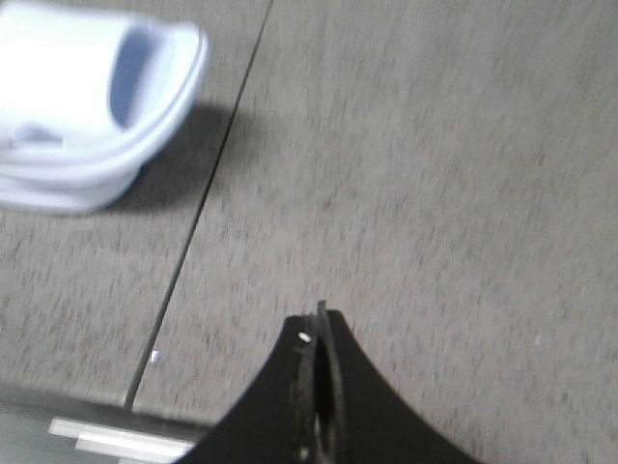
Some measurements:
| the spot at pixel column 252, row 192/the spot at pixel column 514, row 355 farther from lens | The spot at pixel column 252, row 192 |
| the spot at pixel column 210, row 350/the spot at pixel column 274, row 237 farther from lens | The spot at pixel column 274, row 237 |
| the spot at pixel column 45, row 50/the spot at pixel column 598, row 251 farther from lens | The spot at pixel column 598, row 251 |
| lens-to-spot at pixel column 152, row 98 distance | 27.9 centimetres |
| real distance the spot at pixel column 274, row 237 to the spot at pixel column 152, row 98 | 11.3 centimetres |
